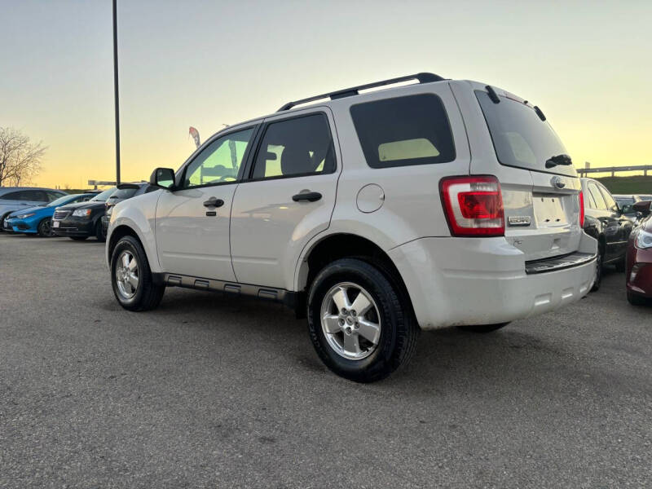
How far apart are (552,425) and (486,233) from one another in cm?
108

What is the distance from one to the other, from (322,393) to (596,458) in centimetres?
149

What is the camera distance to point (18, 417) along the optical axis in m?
2.72

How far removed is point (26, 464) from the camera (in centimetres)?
224

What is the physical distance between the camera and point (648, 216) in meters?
6.40

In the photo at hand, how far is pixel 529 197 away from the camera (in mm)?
3154

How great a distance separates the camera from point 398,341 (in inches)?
121

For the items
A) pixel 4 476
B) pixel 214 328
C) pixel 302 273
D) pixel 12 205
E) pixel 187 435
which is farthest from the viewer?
pixel 12 205

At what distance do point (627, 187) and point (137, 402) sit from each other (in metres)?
40.7

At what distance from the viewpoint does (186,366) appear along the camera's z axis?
3.60 metres

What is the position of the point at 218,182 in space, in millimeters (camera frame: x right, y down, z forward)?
(-952, -550, 4484)

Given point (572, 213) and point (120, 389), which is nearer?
point (120, 389)

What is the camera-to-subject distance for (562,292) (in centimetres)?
321

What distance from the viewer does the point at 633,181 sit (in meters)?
39.4

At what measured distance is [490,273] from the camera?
280 centimetres

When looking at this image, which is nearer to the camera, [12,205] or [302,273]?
[302,273]

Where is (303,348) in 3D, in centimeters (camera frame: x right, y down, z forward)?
(-18, 83, 407)

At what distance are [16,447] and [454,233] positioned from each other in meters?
2.44

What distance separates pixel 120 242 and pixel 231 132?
6.20 ft

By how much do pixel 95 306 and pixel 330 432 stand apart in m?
3.98

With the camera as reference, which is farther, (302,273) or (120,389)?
(302,273)

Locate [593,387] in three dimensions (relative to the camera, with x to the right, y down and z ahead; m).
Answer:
(1.71, 0.91, 3.25)

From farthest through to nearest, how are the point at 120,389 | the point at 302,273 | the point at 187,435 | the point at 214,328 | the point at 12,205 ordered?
the point at 12,205 > the point at 214,328 > the point at 302,273 > the point at 120,389 > the point at 187,435
